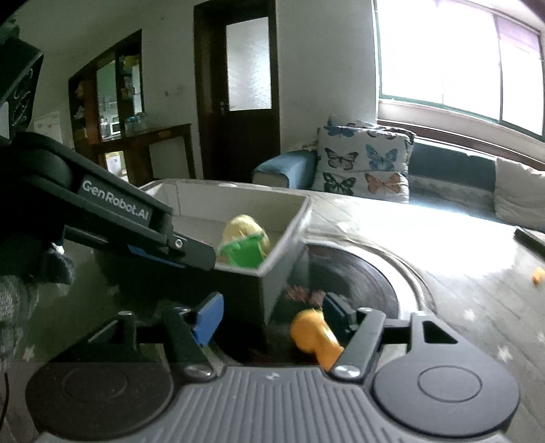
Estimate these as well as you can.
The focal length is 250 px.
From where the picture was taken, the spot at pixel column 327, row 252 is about thirty-seven centimetres away.
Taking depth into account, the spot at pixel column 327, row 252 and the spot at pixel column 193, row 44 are two hundred fifty-seven centimetres apart.
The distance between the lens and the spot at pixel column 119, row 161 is three hundred seventy-eight centimetres.
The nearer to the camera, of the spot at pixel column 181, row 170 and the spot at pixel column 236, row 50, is the spot at pixel column 236, row 50.
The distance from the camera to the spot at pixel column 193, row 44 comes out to one hundred eighty-eight centimetres.
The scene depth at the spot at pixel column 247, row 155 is two hundred forty-two centimetres.
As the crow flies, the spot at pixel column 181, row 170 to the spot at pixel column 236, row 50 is one hundred forty-three centimetres.
